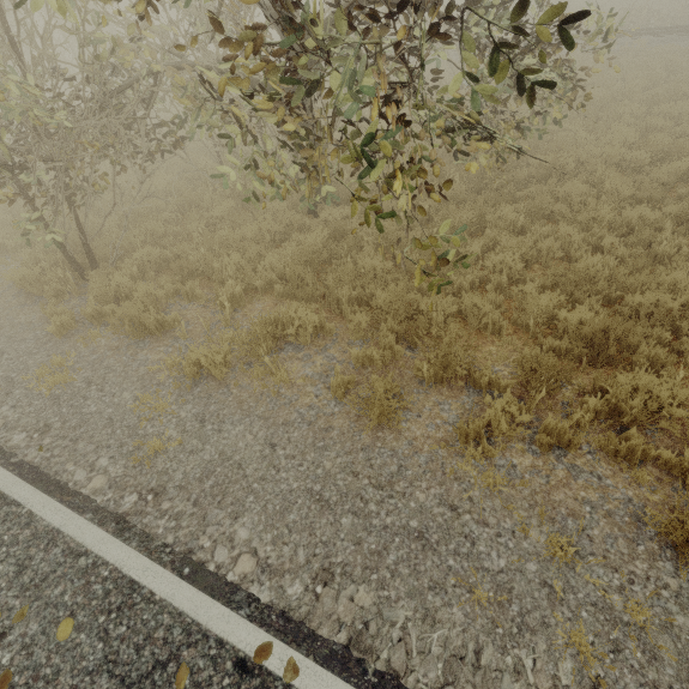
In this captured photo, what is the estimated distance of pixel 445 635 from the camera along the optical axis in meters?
2.91

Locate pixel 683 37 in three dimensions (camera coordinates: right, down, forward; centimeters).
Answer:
(1625, -1472, 1767)

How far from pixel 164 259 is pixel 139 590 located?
6.25 metres

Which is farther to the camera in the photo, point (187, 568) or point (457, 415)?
point (457, 415)

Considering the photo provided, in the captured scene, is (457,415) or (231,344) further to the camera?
(231,344)

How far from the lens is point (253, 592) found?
10.7 feet

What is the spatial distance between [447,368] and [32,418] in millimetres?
5310

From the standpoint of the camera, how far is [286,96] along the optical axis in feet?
11.4

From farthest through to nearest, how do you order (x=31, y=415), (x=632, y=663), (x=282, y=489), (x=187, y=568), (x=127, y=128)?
(x=127, y=128) → (x=31, y=415) → (x=282, y=489) → (x=187, y=568) → (x=632, y=663)

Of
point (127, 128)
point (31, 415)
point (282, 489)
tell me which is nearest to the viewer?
point (282, 489)

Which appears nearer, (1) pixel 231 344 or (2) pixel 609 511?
(2) pixel 609 511

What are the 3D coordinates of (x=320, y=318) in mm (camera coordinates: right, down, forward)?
(-343, -391, 5557)

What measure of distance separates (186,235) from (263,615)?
7857 mm

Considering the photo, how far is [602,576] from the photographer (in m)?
3.07

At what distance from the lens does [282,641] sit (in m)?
2.91

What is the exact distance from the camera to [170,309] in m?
6.53

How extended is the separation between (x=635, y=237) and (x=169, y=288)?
8.10 meters

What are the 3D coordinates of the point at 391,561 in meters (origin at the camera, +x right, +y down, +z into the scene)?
(0.41, 1.86, 3.34)

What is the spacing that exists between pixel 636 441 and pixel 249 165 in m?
5.28

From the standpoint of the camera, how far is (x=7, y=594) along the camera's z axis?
10.9 ft

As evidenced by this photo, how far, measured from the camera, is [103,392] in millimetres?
5251

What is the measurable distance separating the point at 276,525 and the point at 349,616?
1.02 meters

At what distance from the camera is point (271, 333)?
203 inches
